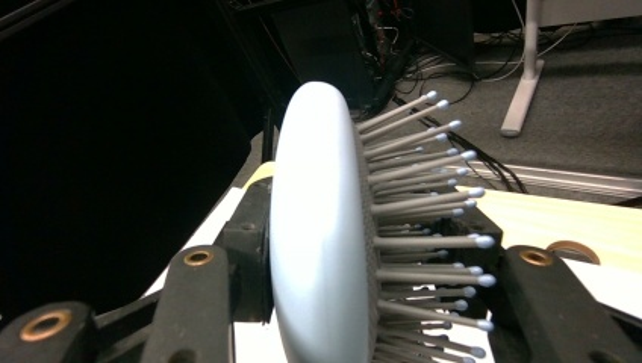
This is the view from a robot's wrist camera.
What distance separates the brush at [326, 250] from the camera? 0.2 feet
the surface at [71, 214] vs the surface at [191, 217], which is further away the surface at [191, 217]
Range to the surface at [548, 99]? 4.5 feet
